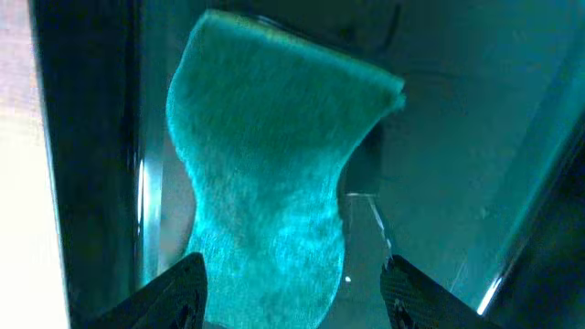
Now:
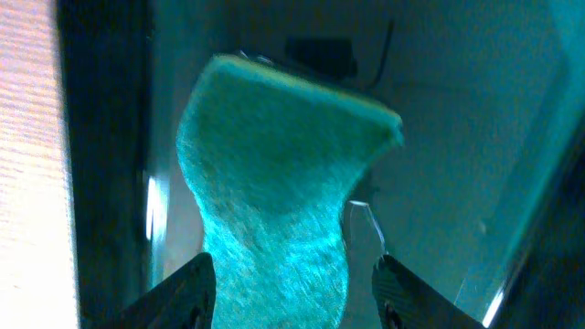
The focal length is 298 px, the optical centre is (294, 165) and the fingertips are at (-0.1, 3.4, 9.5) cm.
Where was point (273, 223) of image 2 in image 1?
[267, 193]
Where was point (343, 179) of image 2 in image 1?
[341, 148]
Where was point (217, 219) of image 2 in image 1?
[208, 190]
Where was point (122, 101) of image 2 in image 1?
[107, 56]
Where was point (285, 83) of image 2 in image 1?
[280, 40]
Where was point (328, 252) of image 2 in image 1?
[324, 227]
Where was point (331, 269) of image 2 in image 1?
[326, 245]
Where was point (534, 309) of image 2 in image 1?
[531, 294]
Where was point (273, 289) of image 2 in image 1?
[266, 261]
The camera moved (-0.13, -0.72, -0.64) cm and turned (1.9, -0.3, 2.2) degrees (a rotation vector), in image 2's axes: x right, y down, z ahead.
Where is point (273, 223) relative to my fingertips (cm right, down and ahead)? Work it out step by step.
Same point in image 1: (267, 193)
Lens distortion: small
Without the rotation = (267, 193) rotated by (-1.9, 0.3, -2.2) degrees = (270, 204)
Shift in y = 204 - 223 = -19 px
Pixels from centre = 204 - 165 = 39 px
Depth = (focal length × move down - pixels from centre × move ahead) / shift = (298 × (-0.72) - 39 × (-0.64)) / (-19) = (-214.56 - (-24.96)) / (-19) = -189.6 / (-19) = 10.0 cm
Right of the camera = (x - centre x) × depth / focal length = (273 - 294) × 10.0 / 298 = -0.7 cm
Down from the camera = (y - centre y) × depth / focal length = (223 - 165) × 10.0 / 298 = 1.9 cm
Offset = (right, down, depth) - fingertips = (-0.7, 1.9, 10.0) - (-0.1, 3.4, 9.5) = (-0.6, -1.5, 0.5) cm
Would closing now pinch that exact spot? maybe
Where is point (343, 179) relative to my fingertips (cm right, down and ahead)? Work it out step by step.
Same point in image 1: (341, 148)
Lens distortion: small
Without the rotation = (341, 148) rotated by (-1.9, 0.3, -2.2) degrees = (342, 156)
Shift in y = 156 - 179 = -23 px
Pixels from centre = 156 - 165 = -9 px
Depth = (focal length × move down - pixels from centre × move ahead) / shift = (298 × (-0.72) - (-9) × (-0.64)) / (-23) = (-214.56 - 5.76) / (-23) = -220.32 / (-23) = 9.6 cm
Right of the camera = (x - centre x) × depth / focal length = (343 - 294) × 9.6 / 298 = 1.6 cm
Down from the camera = (y - centre y) × depth / focal length = (179 - 165) × 9.6 / 298 = 0.5 cm
Offset = (right, down, depth) - fingertips = (1.6, 0.5, 9.6) - (-0.1, 3.4, 9.5) = (1.7, -2.9, 0.1) cm
Would closing now pinch that exact spot? no
